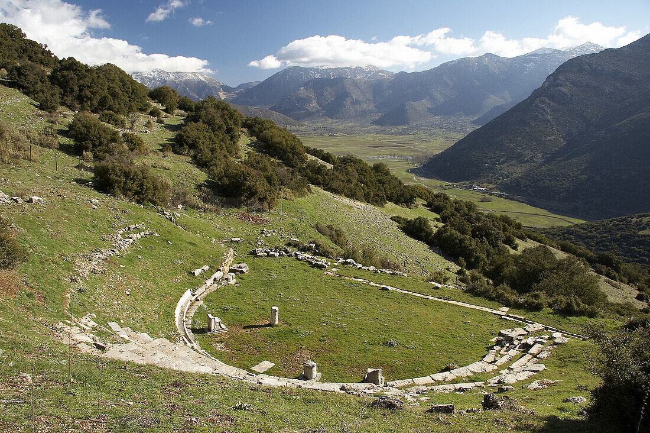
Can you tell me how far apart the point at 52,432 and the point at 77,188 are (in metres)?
18.3

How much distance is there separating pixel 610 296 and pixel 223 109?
56.4 meters

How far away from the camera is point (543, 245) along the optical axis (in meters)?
53.1

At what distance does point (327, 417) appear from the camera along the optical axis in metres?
8.60

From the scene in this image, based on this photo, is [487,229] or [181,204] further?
[487,229]

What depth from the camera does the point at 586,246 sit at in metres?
70.1

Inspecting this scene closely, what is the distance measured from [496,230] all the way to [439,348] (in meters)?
36.3

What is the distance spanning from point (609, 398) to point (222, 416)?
942 cm

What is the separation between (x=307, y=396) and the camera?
995 cm

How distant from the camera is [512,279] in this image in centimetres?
2797

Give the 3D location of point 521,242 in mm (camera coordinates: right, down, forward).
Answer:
(29961, 4010, 51250)

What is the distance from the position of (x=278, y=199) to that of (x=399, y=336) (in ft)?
70.2

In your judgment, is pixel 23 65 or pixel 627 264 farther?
pixel 627 264

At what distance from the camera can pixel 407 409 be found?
9.45 meters

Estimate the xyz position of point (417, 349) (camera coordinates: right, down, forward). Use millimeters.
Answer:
(4018, 5763, 14602)

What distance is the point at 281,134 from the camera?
51312 mm

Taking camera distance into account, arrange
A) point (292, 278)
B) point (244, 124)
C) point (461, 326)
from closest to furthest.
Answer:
point (461, 326), point (292, 278), point (244, 124)

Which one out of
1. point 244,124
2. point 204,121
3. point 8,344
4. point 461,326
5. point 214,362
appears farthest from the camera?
point 244,124

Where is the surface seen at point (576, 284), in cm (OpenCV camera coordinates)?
(1818, 489, 2430)

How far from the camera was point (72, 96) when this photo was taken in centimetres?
3238

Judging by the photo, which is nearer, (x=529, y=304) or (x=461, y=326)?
(x=461, y=326)

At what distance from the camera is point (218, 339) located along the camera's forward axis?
1428 centimetres

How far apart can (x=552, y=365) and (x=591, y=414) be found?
5.92m
